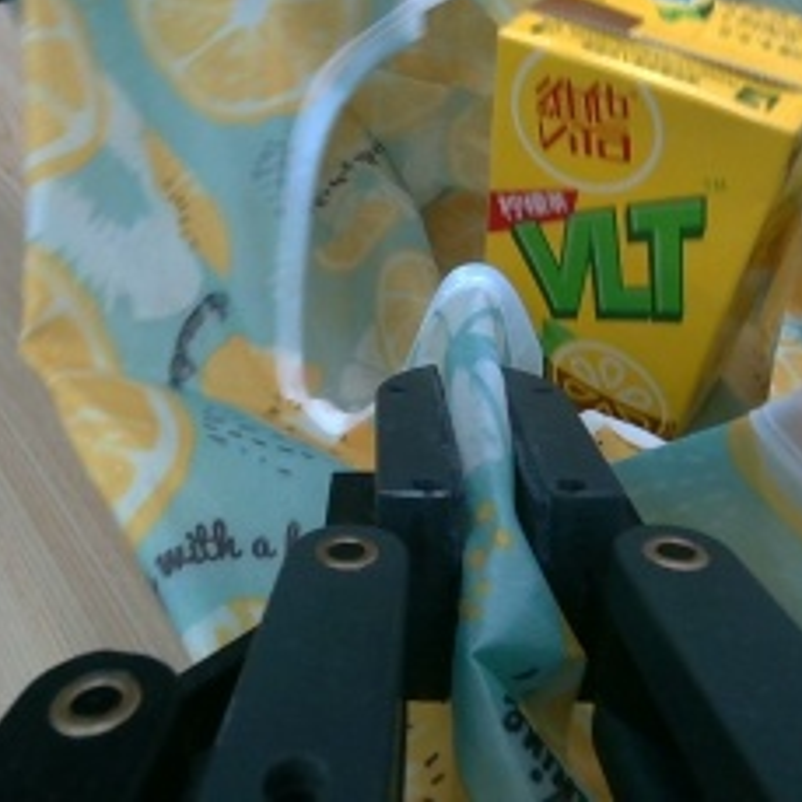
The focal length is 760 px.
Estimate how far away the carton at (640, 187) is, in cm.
16.1
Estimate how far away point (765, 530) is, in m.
0.113
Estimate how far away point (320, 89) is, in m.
0.205
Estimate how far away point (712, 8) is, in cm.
15.3
